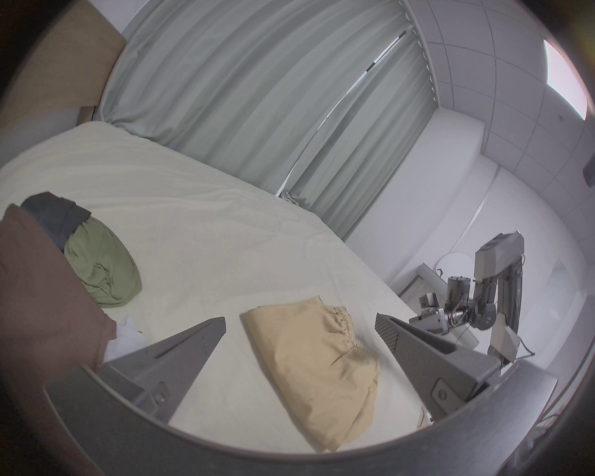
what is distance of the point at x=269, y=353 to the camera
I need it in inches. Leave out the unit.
7.9
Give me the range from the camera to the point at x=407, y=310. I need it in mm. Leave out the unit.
839
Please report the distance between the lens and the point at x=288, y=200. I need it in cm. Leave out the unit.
144.5
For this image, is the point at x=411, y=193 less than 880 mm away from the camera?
No
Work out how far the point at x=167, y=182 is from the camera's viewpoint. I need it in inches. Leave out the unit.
17.0
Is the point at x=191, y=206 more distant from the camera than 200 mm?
Yes
